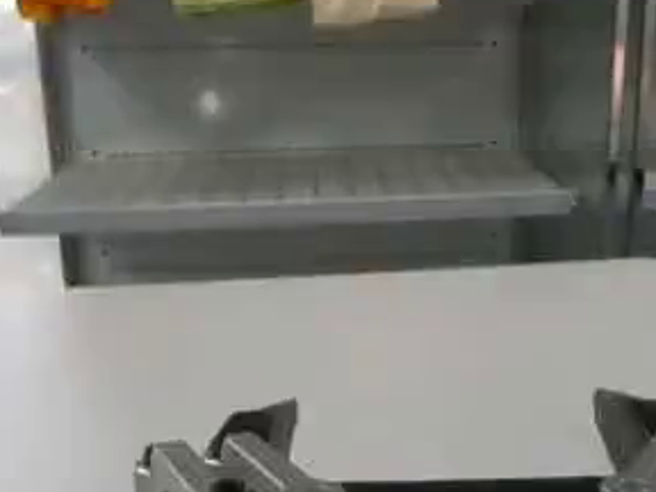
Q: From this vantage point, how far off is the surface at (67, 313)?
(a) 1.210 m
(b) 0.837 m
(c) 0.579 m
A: c
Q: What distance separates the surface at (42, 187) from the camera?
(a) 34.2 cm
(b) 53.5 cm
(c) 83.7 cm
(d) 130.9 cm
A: d
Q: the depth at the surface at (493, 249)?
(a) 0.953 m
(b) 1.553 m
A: b
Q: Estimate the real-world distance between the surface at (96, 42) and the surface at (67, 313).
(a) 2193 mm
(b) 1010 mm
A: b
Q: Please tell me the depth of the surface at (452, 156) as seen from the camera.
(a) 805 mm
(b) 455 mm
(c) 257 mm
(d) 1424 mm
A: d
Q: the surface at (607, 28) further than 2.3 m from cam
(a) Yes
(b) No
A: b
